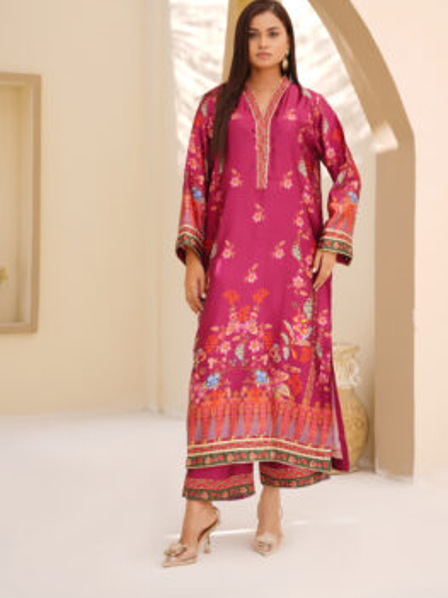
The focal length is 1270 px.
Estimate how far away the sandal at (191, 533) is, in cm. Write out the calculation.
Opposite edges: (208, 502), (181, 565)
True span ≈ 20.9 cm
Apparent span = √((208 − 181)² + (565 − 502)²) = 69 px
Distance = focal length × true span ÷ apparent span = 1270 × 20.9 ÷ 69 = 384.7 cm
